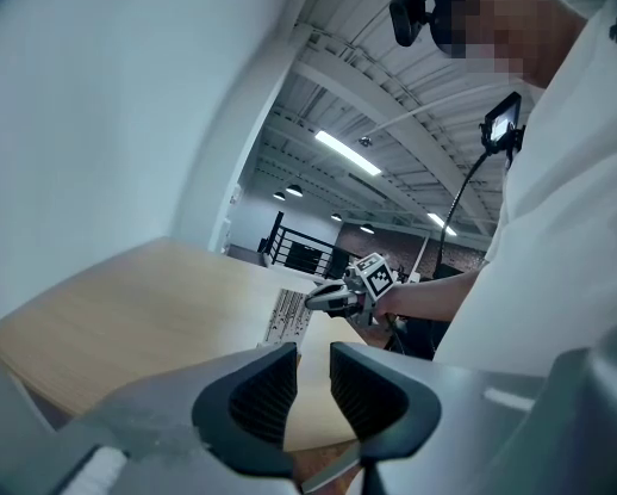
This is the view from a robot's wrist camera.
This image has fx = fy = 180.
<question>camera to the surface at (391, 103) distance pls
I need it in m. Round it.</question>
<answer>~1.7 m</answer>
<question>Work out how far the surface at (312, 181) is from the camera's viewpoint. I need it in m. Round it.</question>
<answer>~4.7 m</answer>
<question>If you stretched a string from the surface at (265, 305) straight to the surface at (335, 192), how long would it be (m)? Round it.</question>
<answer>~4.5 m</answer>
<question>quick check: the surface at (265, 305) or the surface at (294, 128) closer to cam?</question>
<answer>The surface at (265, 305)</answer>
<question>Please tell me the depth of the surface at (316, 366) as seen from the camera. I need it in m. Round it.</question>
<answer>~0.4 m</answer>
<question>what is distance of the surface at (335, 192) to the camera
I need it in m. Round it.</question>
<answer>~4.8 m</answer>
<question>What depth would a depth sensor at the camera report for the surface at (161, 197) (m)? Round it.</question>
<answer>~0.8 m</answer>
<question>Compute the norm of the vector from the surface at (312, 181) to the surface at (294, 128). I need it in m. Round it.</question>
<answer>~1.6 m</answer>
